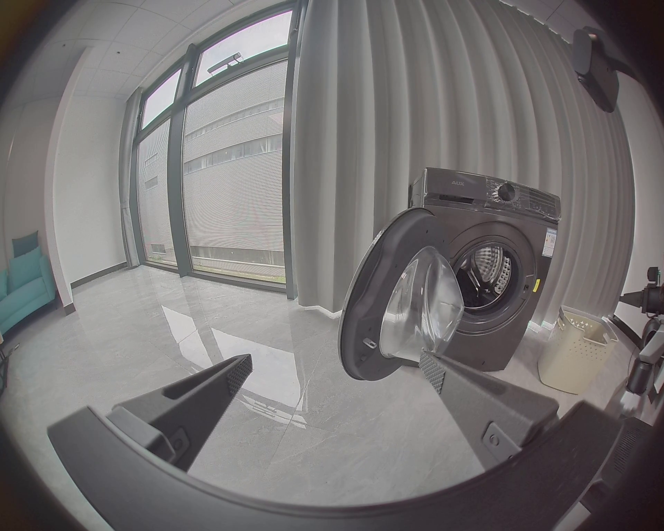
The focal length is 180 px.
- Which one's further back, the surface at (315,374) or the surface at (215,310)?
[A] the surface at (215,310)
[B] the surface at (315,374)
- A
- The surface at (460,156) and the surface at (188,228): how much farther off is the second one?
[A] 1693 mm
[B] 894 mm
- B
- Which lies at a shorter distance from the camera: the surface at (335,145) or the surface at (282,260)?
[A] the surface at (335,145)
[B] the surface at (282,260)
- A
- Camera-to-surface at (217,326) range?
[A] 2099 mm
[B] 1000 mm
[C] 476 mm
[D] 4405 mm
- B
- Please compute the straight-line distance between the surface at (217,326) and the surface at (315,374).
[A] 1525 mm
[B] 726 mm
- B
